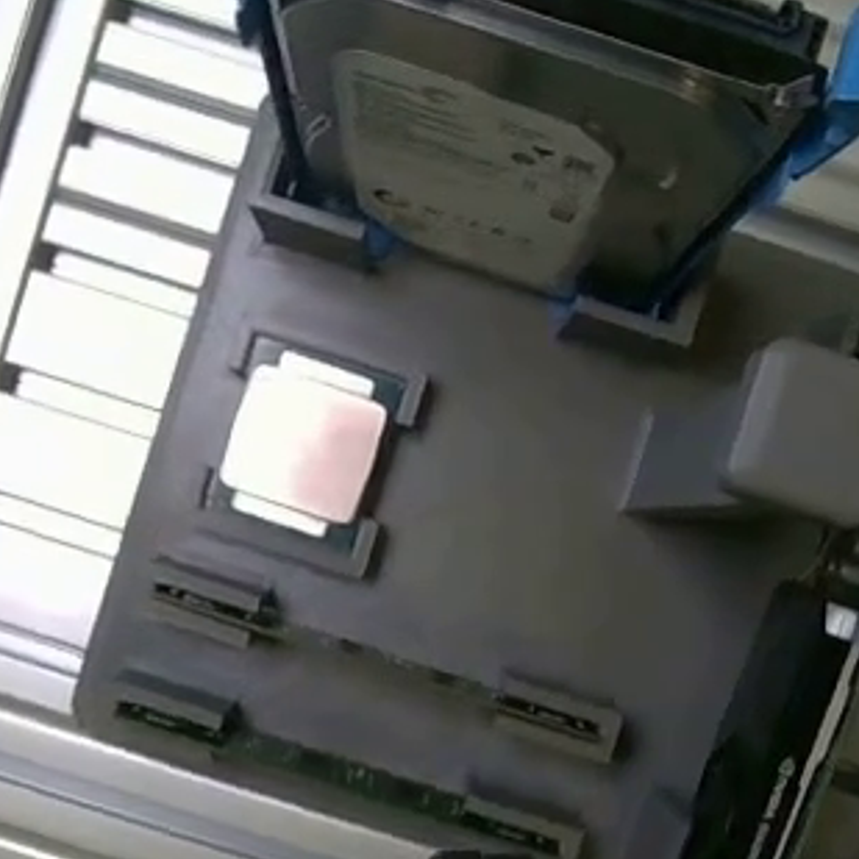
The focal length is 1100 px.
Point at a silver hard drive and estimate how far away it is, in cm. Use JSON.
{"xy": [476, 137], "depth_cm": 23.2}
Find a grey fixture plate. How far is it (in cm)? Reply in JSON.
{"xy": [476, 529], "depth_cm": 33.6}
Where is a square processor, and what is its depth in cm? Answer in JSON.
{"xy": [312, 440], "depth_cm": 32.1}
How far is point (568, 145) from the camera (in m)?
0.22
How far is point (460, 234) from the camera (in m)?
0.30
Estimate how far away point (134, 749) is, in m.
0.35
